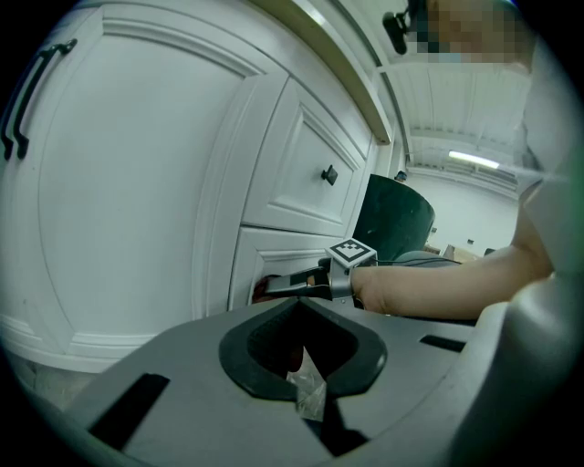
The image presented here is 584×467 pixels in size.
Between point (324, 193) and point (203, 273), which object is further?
point (324, 193)

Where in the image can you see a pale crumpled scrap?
[307,390]

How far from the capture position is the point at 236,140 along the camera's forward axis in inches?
4.92

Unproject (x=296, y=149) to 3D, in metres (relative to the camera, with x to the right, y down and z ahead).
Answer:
(0.003, -0.121, 0.183)

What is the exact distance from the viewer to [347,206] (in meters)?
0.327

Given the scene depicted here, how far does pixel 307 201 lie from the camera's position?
0.233 meters

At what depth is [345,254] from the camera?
0.707 ft

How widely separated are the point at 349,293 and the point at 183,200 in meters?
0.228

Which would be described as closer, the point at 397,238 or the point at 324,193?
the point at 324,193

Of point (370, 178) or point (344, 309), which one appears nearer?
point (344, 309)

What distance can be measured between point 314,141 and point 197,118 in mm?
170

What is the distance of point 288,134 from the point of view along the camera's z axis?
164 millimetres

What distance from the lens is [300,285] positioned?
0.657 feet

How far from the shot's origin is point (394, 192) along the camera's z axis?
45.5 centimetres

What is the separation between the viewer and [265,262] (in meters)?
0.204

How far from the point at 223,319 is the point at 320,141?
0.267m

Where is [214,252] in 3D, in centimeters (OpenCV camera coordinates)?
(-9.2, 2.3, 14.5)

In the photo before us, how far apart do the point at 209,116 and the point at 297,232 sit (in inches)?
7.81
